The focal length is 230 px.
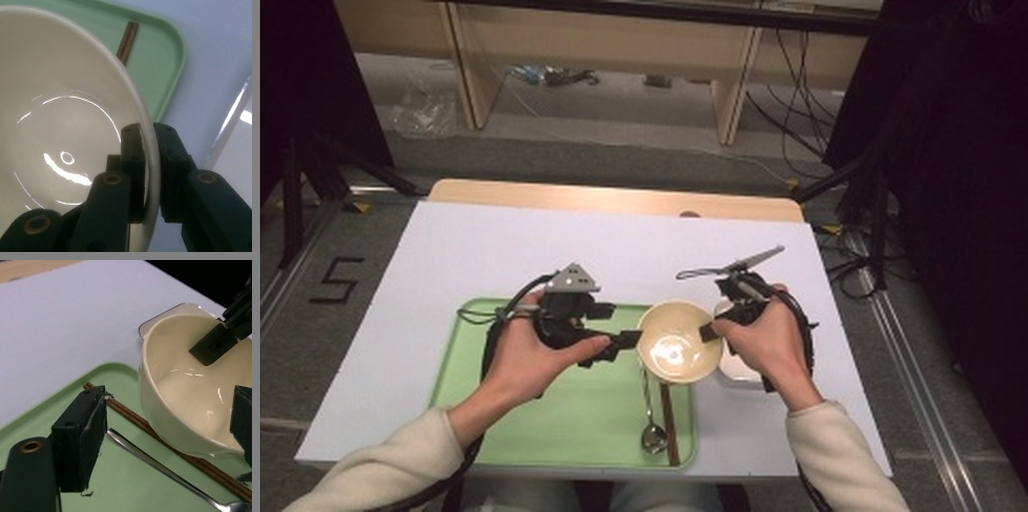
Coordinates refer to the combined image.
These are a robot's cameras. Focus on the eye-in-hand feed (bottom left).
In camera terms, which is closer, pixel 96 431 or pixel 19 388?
pixel 96 431

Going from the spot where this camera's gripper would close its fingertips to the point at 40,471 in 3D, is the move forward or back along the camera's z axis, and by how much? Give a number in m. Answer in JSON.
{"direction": "back", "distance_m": 0.053}

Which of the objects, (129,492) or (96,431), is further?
(129,492)

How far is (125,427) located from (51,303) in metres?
0.23

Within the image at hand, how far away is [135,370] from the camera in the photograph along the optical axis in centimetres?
28.1

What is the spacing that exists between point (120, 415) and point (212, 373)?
4.23 inches

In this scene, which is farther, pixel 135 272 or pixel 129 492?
pixel 135 272

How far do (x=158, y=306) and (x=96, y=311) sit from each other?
0.357 ft

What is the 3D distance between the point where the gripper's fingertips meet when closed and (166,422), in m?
0.04

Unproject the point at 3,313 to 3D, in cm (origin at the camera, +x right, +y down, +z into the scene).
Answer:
(-16.7, -10.1, 33.3)

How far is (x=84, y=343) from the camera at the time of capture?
316 mm

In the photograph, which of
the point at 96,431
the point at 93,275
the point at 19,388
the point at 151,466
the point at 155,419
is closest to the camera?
the point at 96,431

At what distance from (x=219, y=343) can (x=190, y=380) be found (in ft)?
0.14

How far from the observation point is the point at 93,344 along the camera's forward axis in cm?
31.8

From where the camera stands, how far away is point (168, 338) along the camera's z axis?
0.19 m

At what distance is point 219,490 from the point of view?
0.21 m

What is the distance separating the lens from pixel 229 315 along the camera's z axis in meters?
0.18

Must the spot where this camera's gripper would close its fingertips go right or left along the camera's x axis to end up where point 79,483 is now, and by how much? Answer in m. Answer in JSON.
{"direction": "left", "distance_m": 0.036}

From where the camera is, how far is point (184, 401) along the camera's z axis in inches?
7.86

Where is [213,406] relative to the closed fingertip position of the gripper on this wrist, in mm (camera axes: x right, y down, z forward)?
(57, 11, 88)

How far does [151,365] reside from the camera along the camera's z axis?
0.19 meters

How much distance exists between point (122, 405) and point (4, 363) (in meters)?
0.15

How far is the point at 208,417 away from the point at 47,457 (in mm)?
161

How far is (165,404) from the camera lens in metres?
0.14

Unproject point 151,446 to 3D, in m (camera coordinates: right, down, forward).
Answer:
(0.027, 0.062, 0.233)

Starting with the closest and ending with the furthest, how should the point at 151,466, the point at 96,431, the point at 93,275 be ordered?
the point at 96,431 → the point at 151,466 → the point at 93,275

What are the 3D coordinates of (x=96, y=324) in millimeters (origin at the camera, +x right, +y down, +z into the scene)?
(-43, -91, 344)
